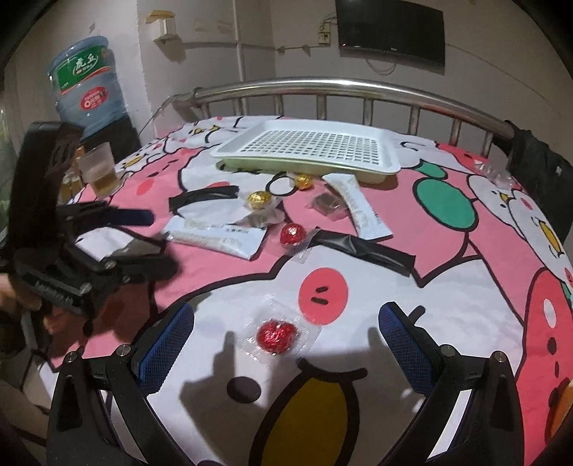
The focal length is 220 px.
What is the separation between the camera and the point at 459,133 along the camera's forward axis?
443 millimetres

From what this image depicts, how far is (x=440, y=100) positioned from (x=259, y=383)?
725 millimetres

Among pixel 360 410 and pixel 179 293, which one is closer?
pixel 360 410

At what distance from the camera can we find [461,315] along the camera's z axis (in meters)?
0.14

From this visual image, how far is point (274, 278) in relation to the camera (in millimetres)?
196

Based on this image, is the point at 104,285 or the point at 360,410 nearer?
the point at 104,285

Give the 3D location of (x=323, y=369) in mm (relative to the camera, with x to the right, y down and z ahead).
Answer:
(27, 91, 135)

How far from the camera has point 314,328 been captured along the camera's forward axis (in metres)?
0.16

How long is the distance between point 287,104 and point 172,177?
1.50 meters

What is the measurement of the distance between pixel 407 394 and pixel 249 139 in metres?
0.50

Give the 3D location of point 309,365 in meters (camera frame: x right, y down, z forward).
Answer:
(0.018, 0.089, 0.137)

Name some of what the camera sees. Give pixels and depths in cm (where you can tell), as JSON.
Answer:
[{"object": "water bottle", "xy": [85, 82]}, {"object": "white slotted tray", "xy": [307, 148], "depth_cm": 39.1}, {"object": "steel bed rail", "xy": [340, 88], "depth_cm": 49.4}]

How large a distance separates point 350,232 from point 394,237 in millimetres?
52

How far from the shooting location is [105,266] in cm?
9.4

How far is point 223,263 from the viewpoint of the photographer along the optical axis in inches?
8.34

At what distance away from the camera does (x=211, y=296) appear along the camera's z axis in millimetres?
184

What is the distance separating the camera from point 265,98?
1310 mm

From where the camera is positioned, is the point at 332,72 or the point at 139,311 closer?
the point at 139,311
